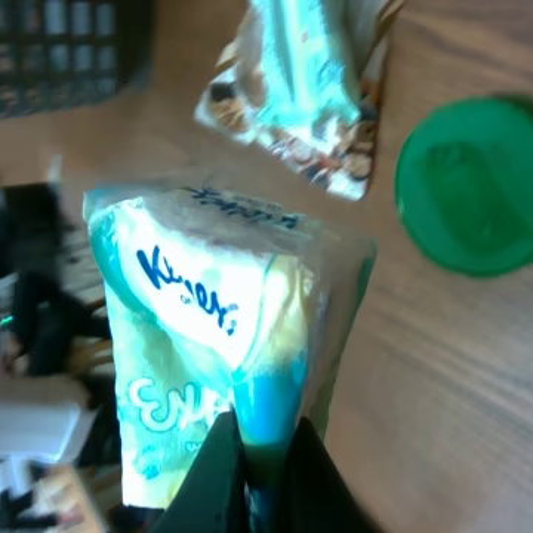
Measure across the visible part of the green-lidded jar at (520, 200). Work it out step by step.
Physical span: about 5.6 cm
Edges: (514, 95), (525, 264)
Apparent span = sqrt((525 - 514)^2 + (264 - 95)^2) = 169 px
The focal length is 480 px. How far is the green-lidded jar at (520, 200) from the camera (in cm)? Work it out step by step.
Distance from the camera = focal length * physical span / apparent span = 480 * 5.6 / 169 = 15.9 cm
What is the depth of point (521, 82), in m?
0.227
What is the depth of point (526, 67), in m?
0.224
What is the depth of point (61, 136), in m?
0.805
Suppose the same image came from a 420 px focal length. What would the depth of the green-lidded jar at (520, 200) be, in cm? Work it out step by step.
Distance from the camera = focal length * physical span / apparent span = 420 * 5.6 / 169 = 13.9 cm
